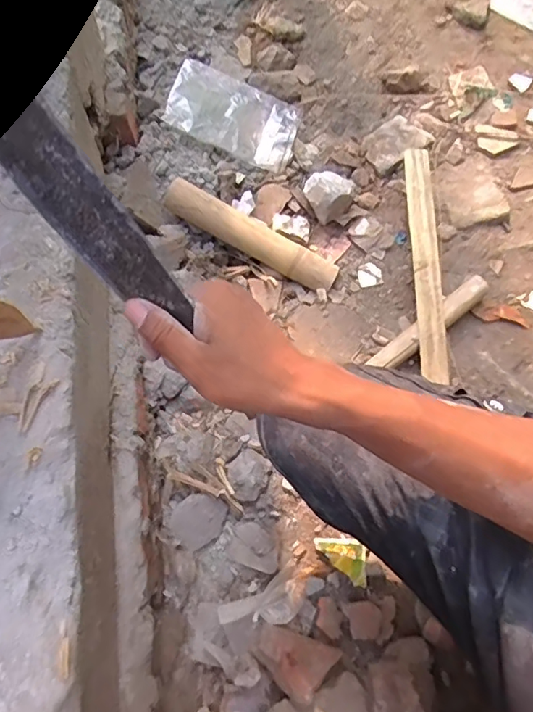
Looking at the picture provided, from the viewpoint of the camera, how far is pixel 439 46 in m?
0.984

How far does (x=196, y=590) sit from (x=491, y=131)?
891 millimetres

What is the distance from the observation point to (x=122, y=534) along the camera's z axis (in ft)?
1.799

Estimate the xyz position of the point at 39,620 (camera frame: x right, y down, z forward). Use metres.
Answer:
(-0.164, 0.191, 0.373)

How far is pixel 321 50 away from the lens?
3.113 ft

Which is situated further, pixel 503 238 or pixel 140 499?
pixel 503 238

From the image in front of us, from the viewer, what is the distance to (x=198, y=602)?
65.5cm

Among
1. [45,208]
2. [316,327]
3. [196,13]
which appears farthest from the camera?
[196,13]

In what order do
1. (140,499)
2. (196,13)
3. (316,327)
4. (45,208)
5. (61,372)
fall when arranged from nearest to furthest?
(45,208) → (61,372) → (140,499) → (316,327) → (196,13)

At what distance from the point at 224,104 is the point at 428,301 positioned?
1.532 ft

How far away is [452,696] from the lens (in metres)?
0.629

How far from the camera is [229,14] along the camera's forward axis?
101.3 cm

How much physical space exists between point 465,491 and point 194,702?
472 mm

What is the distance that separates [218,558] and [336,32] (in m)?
0.938

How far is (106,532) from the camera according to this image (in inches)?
20.22

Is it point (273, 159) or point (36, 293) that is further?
point (273, 159)

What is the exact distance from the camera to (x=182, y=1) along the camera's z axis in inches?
39.82

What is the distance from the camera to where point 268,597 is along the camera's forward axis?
0.644 m

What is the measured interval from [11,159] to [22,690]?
1.165ft

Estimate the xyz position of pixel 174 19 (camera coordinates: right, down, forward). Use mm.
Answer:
(-173, -632, 972)

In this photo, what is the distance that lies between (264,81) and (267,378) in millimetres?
742

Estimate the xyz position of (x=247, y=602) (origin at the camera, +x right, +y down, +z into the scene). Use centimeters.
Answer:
(-2.4, 30.5, 63.8)

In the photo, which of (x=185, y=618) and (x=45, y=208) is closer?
(x=45, y=208)
